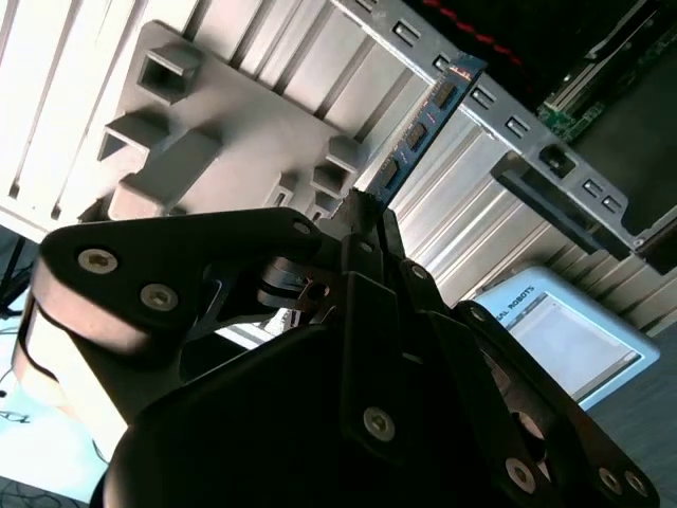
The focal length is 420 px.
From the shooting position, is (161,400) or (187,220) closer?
(161,400)

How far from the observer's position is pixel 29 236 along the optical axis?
422 mm

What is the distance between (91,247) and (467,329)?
0.276ft

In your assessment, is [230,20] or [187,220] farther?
[230,20]

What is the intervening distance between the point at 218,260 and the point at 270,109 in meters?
0.286

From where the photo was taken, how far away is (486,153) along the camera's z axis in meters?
0.370

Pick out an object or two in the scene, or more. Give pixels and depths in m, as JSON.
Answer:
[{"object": "ram", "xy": [423, 123], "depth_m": 0.152}]

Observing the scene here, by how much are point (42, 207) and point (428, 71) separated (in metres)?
0.399

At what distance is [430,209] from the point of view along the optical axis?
0.399 metres

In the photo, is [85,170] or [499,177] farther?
[85,170]

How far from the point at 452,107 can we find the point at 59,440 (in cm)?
215.1

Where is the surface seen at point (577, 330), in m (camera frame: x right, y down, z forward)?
(0.255, 0.085, 0.442)

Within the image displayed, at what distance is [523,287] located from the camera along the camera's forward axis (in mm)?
400

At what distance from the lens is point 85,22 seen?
12.61 inches

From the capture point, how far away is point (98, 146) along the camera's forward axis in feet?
1.088

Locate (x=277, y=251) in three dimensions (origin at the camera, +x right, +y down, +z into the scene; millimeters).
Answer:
(-15, 0, 106)

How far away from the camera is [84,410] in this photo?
7.3 cm

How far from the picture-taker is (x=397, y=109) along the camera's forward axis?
351 mm
